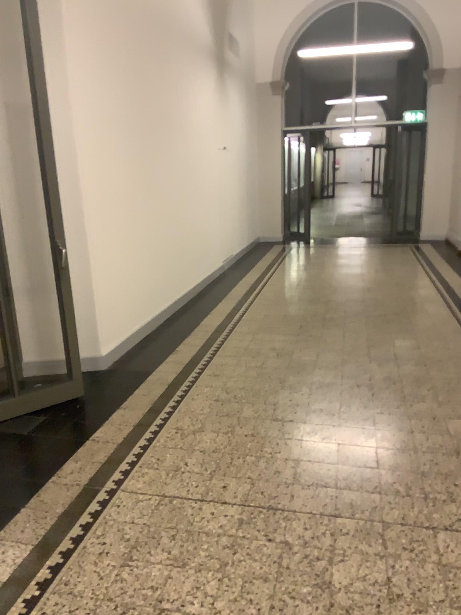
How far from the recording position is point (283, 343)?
433cm

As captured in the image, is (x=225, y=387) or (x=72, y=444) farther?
(x=225, y=387)

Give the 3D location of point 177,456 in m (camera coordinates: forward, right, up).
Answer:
(2.70, -0.28, -0.83)

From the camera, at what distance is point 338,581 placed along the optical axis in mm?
1862

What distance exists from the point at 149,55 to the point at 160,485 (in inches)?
153

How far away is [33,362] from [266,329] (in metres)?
2.03

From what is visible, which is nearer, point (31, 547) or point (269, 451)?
point (31, 547)

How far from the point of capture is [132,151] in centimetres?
432

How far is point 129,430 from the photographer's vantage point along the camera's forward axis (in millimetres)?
2992

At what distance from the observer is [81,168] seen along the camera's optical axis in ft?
11.6

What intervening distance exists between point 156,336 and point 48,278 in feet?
4.03

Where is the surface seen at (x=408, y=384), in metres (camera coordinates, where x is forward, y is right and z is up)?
(3.47, 1.23, -0.57)

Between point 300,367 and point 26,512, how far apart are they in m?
2.17

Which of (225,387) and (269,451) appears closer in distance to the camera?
(269,451)

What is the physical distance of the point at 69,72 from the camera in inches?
133

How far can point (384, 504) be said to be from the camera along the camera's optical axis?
2.25 metres

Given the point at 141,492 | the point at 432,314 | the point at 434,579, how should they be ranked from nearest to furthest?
the point at 434,579, the point at 141,492, the point at 432,314

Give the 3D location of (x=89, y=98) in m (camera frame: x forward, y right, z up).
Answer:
(3.62, -1.01, 1.45)

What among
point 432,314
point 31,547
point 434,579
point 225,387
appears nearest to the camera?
point 434,579

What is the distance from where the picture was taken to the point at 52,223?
123 inches

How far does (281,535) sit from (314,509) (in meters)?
0.23

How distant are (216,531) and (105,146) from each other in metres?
2.91

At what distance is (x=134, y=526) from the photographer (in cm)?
217
